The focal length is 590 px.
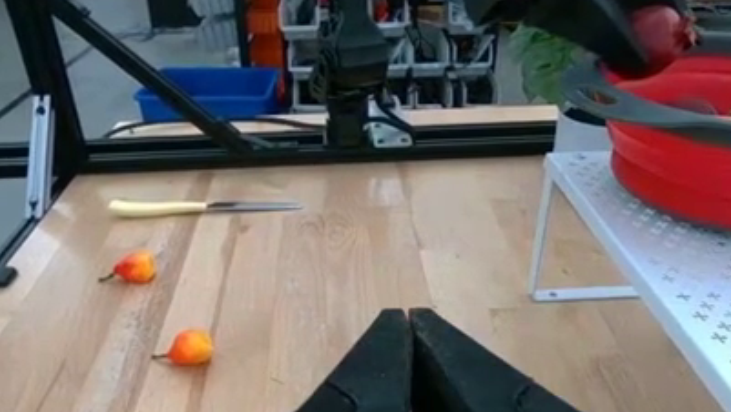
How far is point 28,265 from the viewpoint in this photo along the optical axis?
0.573 metres

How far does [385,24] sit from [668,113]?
6.718 ft

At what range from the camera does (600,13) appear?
1.208 ft

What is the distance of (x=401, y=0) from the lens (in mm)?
2281

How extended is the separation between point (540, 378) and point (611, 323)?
3.83 inches

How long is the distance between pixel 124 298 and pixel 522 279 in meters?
0.367

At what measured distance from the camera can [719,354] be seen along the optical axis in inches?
10.68

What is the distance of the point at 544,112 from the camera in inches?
34.39

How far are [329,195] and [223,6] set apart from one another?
87.04 inches

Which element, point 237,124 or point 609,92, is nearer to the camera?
point 609,92

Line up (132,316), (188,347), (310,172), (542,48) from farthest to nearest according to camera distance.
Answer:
(310,172) > (542,48) > (132,316) > (188,347)

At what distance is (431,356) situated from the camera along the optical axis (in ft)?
0.273

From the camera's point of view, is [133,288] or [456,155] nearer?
[133,288]

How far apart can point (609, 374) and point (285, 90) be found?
2.156m

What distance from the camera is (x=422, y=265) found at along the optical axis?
0.572m

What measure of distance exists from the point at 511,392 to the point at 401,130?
0.739 m

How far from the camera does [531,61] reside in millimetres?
636

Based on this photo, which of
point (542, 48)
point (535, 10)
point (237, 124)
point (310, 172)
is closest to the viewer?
point (535, 10)

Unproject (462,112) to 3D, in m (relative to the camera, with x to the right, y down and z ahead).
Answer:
(0.145, -0.141, 0.902)

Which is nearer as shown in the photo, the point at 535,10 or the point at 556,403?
the point at 556,403

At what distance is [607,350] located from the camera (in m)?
0.468

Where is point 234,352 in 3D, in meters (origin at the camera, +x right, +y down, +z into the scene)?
(-0.106, 0.119, 0.466)

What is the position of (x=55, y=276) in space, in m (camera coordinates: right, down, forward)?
(-0.303, 0.069, 0.558)
